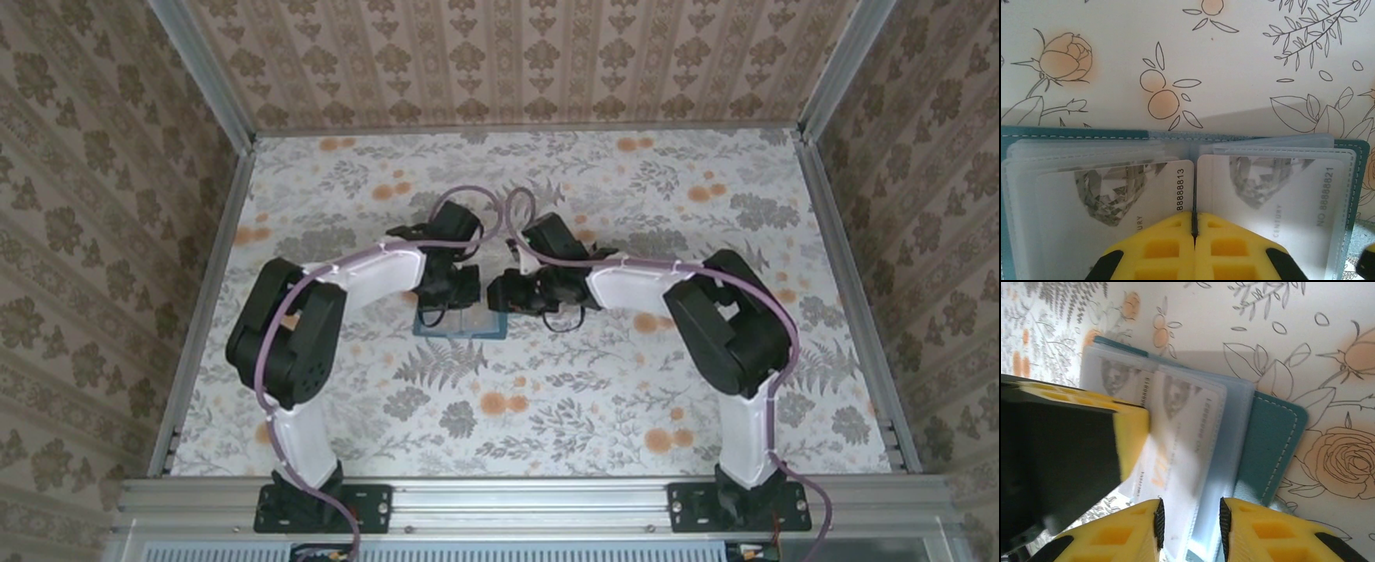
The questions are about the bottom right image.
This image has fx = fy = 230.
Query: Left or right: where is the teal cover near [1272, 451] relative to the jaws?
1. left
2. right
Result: 2
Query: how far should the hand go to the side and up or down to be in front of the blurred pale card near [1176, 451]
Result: Left by 0.8 centimeters, up by 0.7 centimeters.
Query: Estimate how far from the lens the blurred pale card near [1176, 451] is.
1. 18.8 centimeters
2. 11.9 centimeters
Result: 2
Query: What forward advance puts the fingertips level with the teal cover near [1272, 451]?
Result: 1.4 centimeters.
